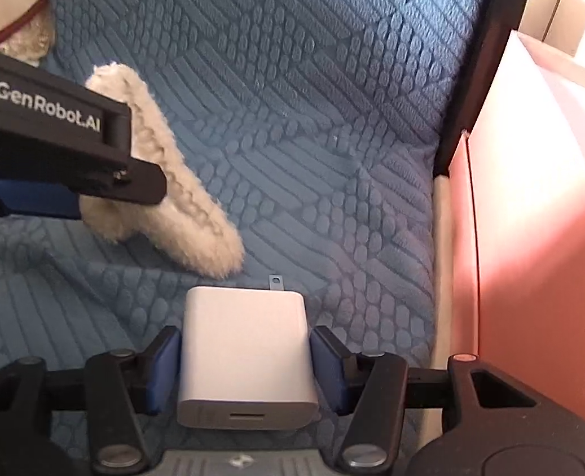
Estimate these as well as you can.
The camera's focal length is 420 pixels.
**Question:** I'm trying to tell which is farther from the camera, point 184,175 or point 306,205.
**Answer:** The farther one is point 306,205.

**Question:** How far into the scene is point 391,388, counting from the camera?
**Answer:** The camera is 80 millimeters from point 391,388.

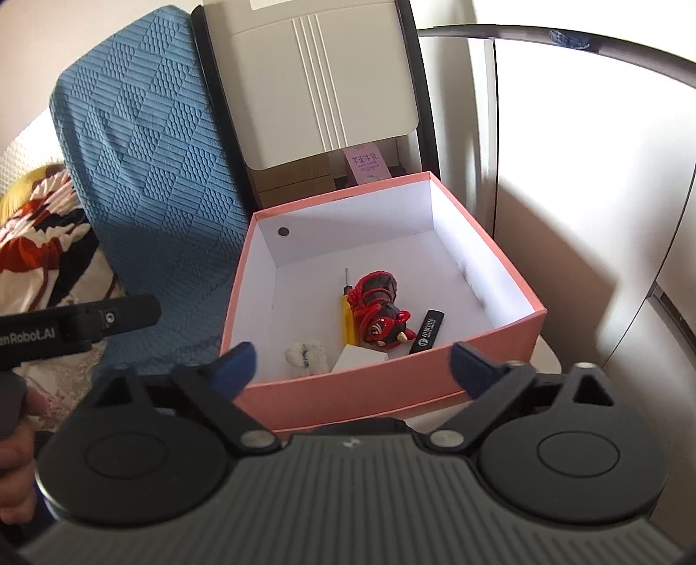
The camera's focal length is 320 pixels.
**Question:** I'm trying to tell which is farther from the camera, point 472,203 or point 425,304.
**Answer:** The farther one is point 472,203.

**Question:** How far into the scene is point 524,226, counting from the camera?
**Answer:** The camera is 486 millimeters from point 524,226.

